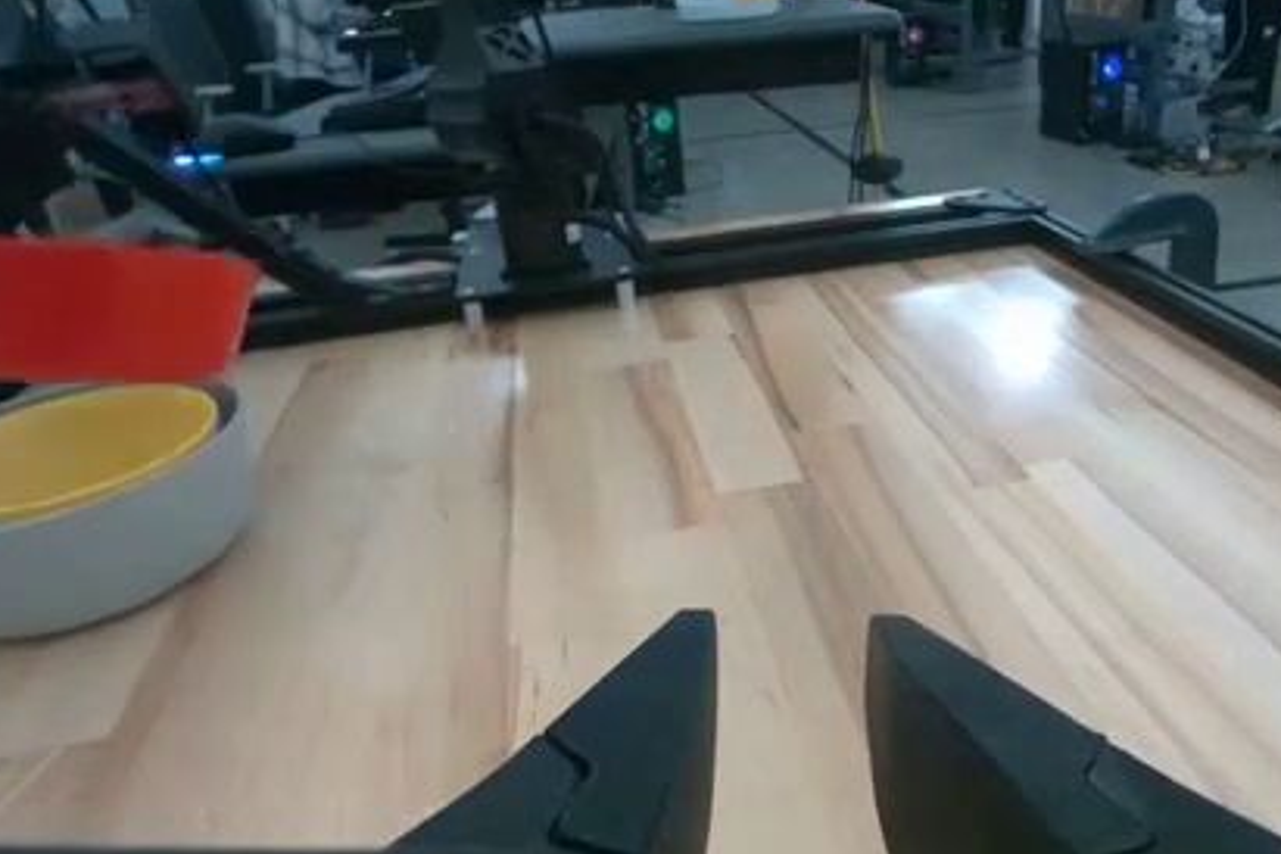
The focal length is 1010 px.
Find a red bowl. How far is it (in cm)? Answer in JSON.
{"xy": [48, 310], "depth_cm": 34.8}
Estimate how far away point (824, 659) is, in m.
0.364
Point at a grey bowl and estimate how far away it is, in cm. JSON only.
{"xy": [42, 578], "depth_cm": 38.1}
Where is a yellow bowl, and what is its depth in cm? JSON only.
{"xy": [76, 450], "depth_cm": 45.6}
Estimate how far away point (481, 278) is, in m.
0.715
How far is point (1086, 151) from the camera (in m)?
4.096
